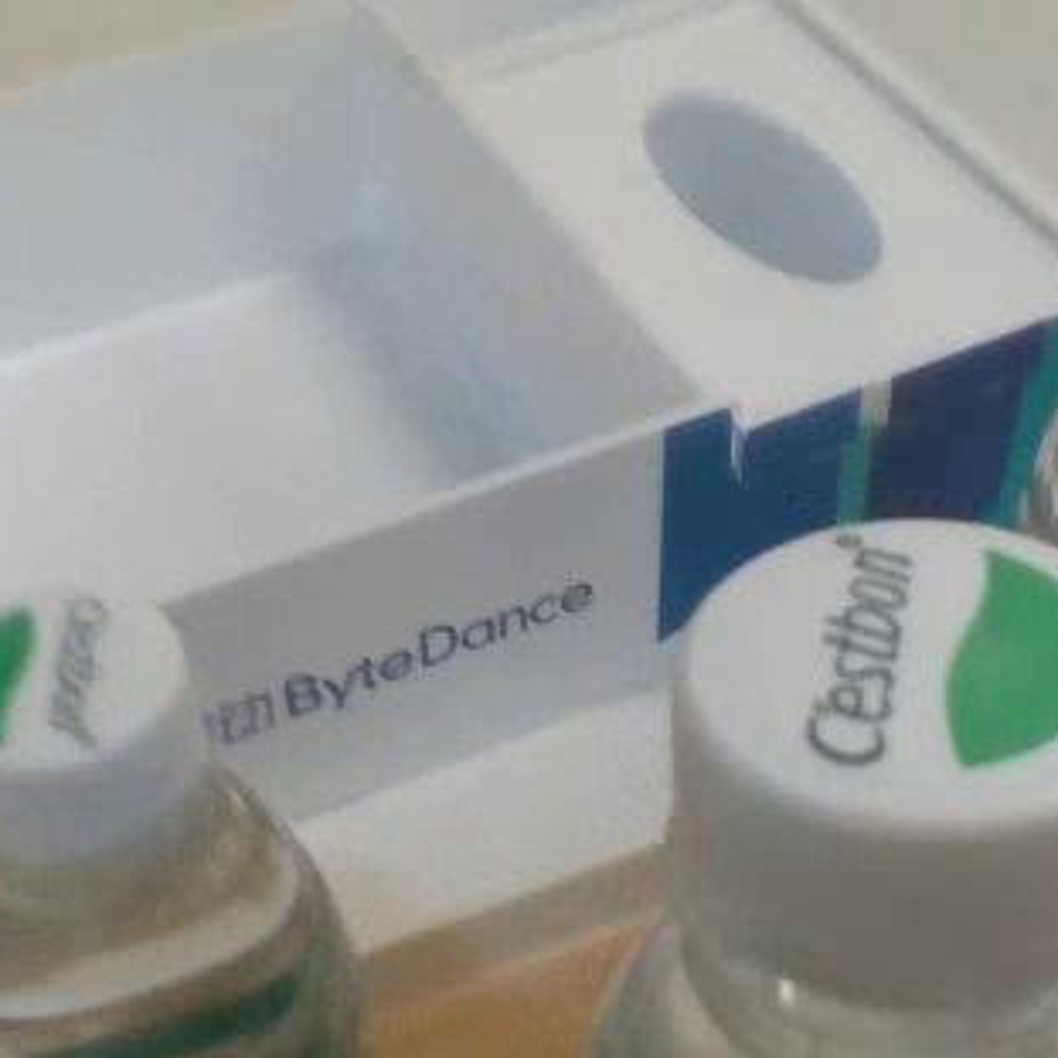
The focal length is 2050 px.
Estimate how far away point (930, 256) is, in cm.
48.6
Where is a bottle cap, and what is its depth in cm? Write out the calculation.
Position in the image: (59, 712)
Opposite edges: (27, 600), (98, 856)
Size in the image = √((98 - 27)² + (856 - 600)²) = 266 px
Physical size ≈ 3.3 cm
Distance from the camera = focal length · physical size / size in the image = 2050 · 3.3 / 266 = 25.4 cm
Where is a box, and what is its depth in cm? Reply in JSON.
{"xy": [406, 338], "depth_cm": 57.8}
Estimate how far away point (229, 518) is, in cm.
53.3
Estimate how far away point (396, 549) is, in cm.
42.4
